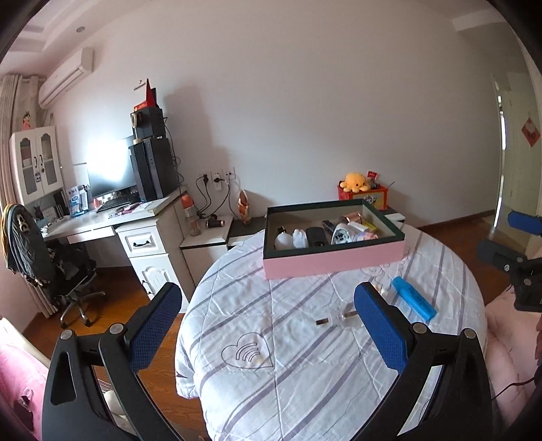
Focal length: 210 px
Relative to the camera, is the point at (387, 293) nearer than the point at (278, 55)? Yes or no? yes
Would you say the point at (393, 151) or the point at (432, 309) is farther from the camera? point at (393, 151)
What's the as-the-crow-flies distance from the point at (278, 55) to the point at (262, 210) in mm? 1177
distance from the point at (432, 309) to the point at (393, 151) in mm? 1579
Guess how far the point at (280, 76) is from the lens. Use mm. 1190
